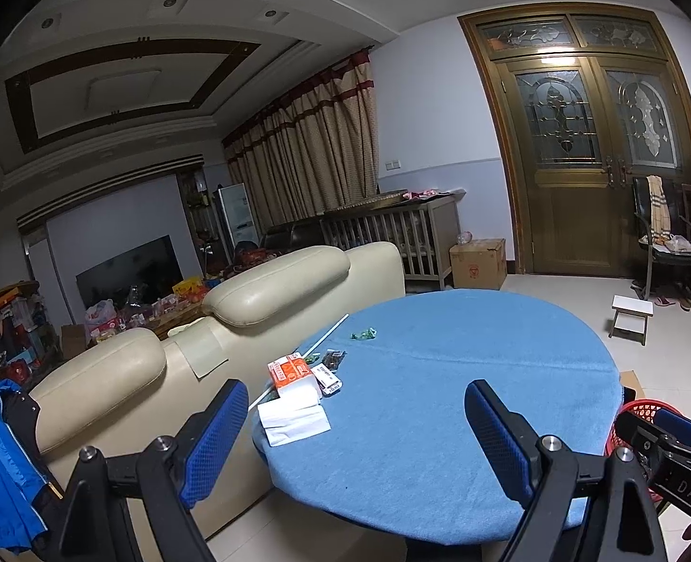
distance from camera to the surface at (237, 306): 0.78 m
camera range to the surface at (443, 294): 1.04 m
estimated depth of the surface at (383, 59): 2.56 m
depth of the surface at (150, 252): 3.65 m
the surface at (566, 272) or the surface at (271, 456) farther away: the surface at (566, 272)
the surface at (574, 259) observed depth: 2.16 m
